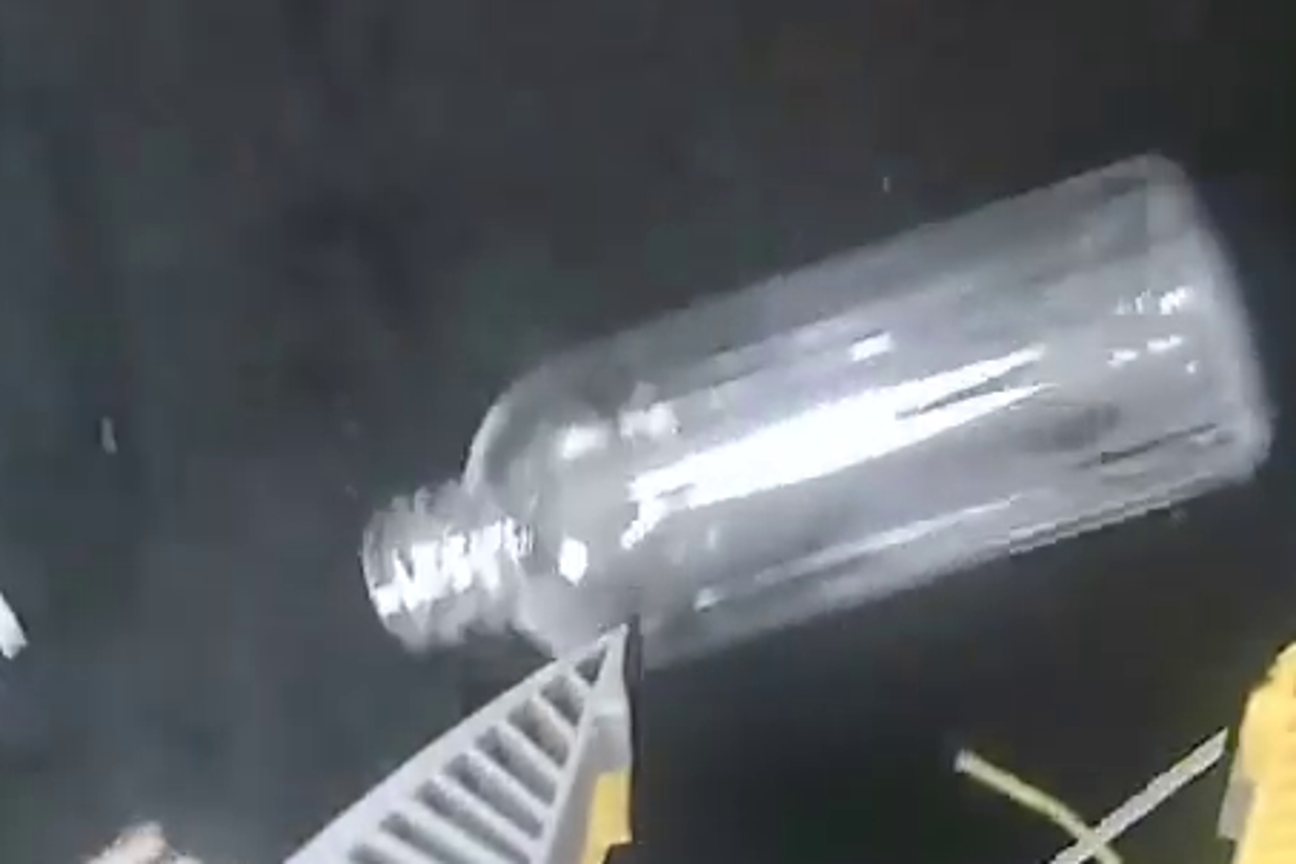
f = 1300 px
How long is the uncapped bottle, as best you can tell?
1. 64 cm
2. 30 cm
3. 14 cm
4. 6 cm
3
